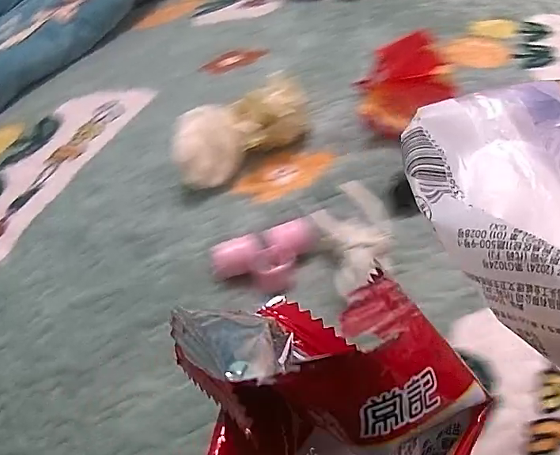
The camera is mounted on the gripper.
Q: the camera and the point at (461, 190) less than 9 in apart?
A: yes
Q: Depth reading at the point at (455, 15)?
A: 24.1 in
Q: Need depth of the point at (446, 133) from the camera.
A: 4.8 in
